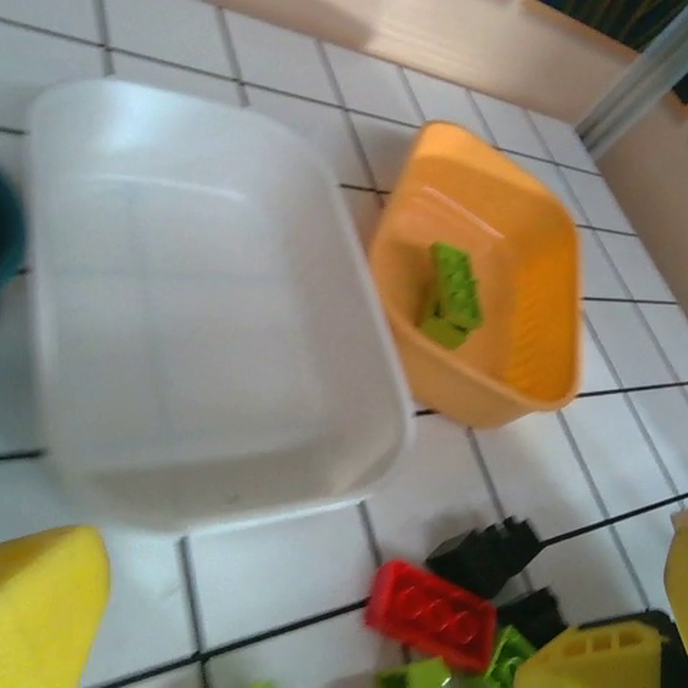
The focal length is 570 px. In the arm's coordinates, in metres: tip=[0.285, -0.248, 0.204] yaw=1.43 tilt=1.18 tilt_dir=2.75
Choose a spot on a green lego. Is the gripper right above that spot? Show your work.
Green lego: at (512, 651)
Going straight down, the gripper lands at: (137, 679)
Error right in the picture: about 0.181 m
Error up in the picture: about 0.023 m
Picture right, in the arm's axes = (cos(yaw), sin(yaw)) = (cos(1.43), sin(1.43)) = (0.140, 0.990)
Picture up, in the arm's axes = (-sin(yaw), cos(yaw)) = (-0.990, 0.140)
Move = error right * picture right + error up * picture up = 0.181 * (0.140, 0.990) + 0.023 * (-0.990, 0.140) = (0.003, 0.182) m
New position = tip + move = (0.285, -0.248) + (0.003, 0.182) = (0.288, -0.066) m
Distance to move = sqrt(0.003^2 + 0.182^2) = 0.182 m
Lined up (within 0.02 m)? 0.182 >= 0.02, so no
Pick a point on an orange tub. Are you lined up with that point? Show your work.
Orange tub: at (460, 194)
Going straight down, the gripper lands at: (137, 679)
Error right in the picture: about 0.174 m
Error up in the picture: about 0.384 m
Picture right, in the arm's axes = (cos(yaw), sin(yaw)) = (cos(1.43), sin(1.43)) = (0.140, 0.990)
Picture up, in the arm's axes = (-sin(yaw), cos(yaw)) = (-0.990, 0.140)
Move = error right * picture right + error up * picture up = 0.174 * (0.140, 0.990) + 0.384 * (-0.990, 0.140) = (-0.356, 0.226) m
New position = tip + move = (0.285, -0.248) + (-0.356, 0.226) = (-0.071, -0.022) m
Distance to move = sqrt((-0.356)^2 + 0.226^2) = 0.422 m
Lined up (within 0.02 m)? 0.422 >= 0.02, so no
